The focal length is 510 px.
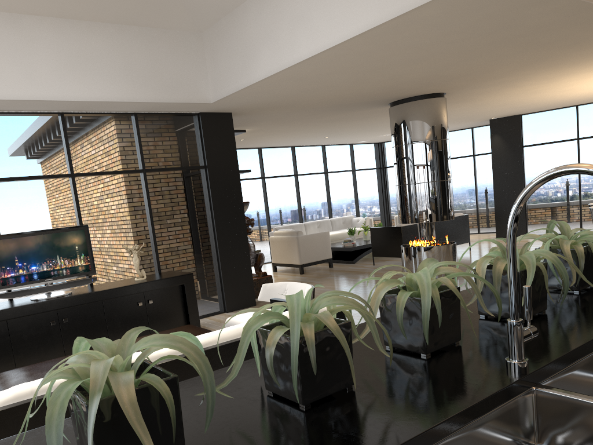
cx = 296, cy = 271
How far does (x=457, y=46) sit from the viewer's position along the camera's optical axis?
491 cm

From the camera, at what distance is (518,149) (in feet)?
37.6

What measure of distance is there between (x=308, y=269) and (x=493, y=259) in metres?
8.94

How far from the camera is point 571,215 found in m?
11.2

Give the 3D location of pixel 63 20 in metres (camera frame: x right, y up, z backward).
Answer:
(-2.38, 2.57, -5.24)

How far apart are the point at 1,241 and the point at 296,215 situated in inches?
328

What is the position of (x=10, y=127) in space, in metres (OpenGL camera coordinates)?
(-3.11, 1.57, -5.57)

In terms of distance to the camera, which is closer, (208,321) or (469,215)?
(208,321)

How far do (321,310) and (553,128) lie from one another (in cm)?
1017

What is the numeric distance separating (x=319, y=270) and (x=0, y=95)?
640cm

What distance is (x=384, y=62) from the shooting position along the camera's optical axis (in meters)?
5.23

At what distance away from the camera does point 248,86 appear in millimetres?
5599

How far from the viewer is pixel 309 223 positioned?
12.7 meters

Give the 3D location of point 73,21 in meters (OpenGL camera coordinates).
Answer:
(-2.31, 2.58, -5.29)

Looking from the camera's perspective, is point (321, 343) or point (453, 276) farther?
point (453, 276)

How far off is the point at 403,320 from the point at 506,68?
236 inches

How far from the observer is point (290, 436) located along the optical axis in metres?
0.91

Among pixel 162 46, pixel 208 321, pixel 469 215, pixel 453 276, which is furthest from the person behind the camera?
pixel 469 215

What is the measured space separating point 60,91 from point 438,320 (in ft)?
17.2

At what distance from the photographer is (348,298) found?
3.63 ft

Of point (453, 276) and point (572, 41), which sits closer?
point (453, 276)

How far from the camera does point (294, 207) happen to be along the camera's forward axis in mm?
12799

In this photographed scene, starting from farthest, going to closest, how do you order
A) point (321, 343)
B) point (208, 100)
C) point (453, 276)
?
point (208, 100) > point (453, 276) > point (321, 343)
